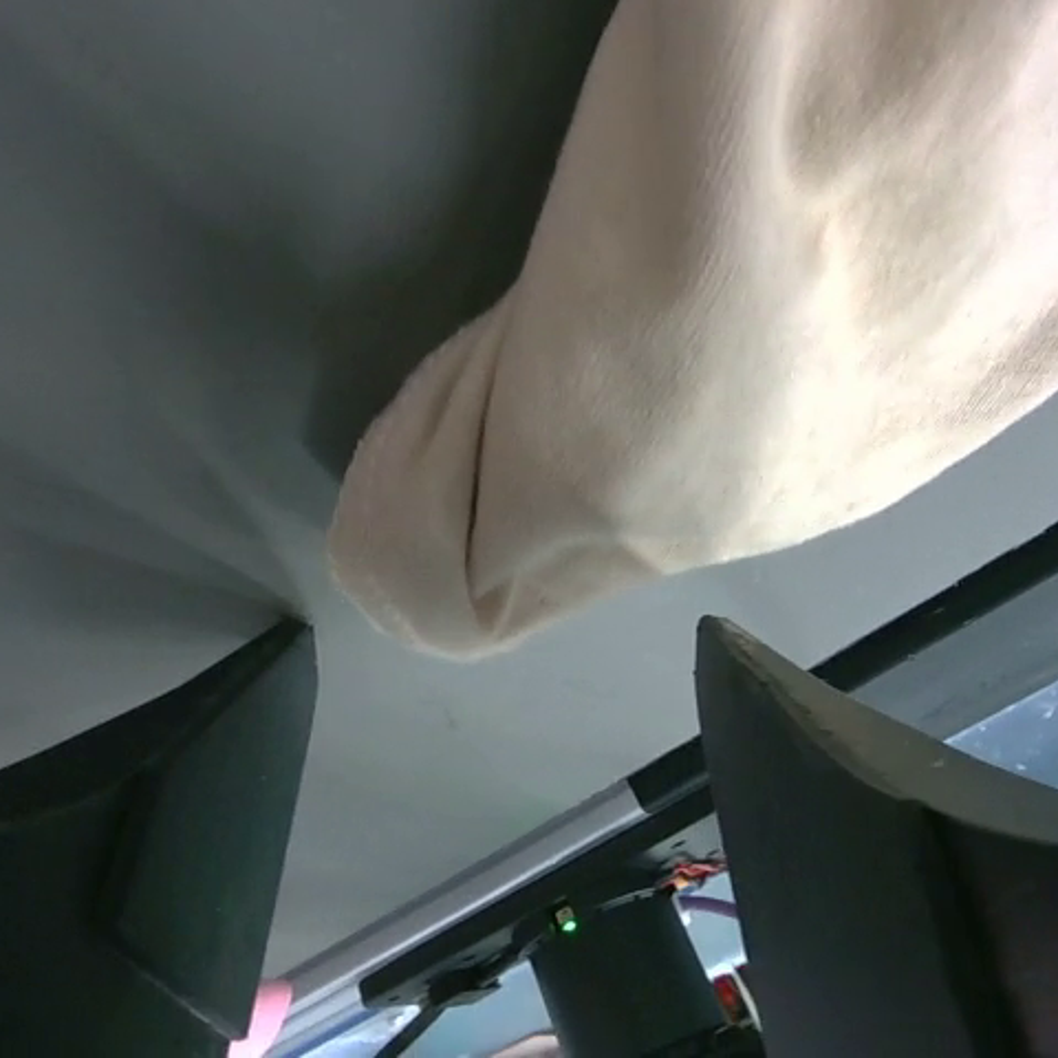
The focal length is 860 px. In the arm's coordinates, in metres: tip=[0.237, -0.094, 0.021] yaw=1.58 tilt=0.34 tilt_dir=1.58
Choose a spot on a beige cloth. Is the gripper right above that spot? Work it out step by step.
Beige cloth: pixel (845, 230)
Spot straight below the gripper: (477, 581)
Offset right in the picture ~ 0.034 m
Offset up in the picture ~ 0.079 m
Picture right, in the arm's axes = (cos(yaw), sin(yaw)) = (cos(1.58), sin(1.58)) = (-0.009, 1.000)
Picture up, in the arm's axes = (-sin(yaw), cos(yaw)) = (-1.000, -0.009)
Move = offset right * picture right + offset up * picture up = 0.034 * (-0.009, 1.000) + 0.079 * (-1.000, -0.009) = (-0.079, 0.033) m
New position = tip + move = (0.237, -0.094) + (-0.079, 0.033) = (0.158, -0.061) m
Length of the move = sqrt((-0.079)**2 + 0.033**2) = 0.086 m
Lined up (within 0.02 m)? 0.086 >= 0.02, so no
